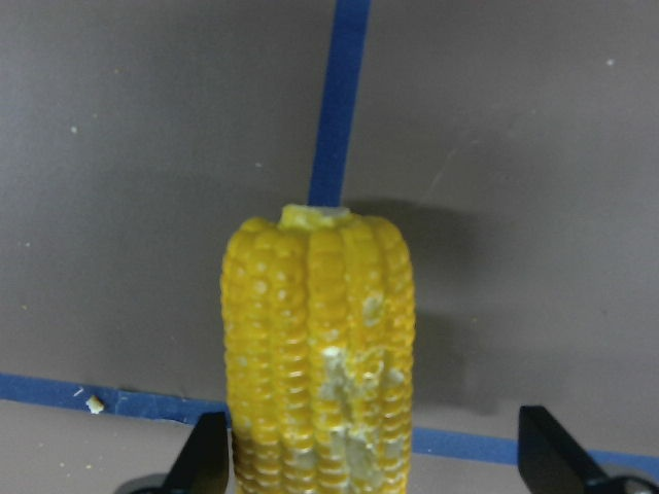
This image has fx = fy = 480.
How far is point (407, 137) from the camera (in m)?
0.147
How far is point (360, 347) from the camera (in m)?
0.111
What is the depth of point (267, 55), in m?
0.142
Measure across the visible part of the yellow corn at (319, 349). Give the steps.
Real size ≈ 4.7 cm
Edges: (226, 349), (411, 349)
Size in the image = 411 − 226 = 185 px
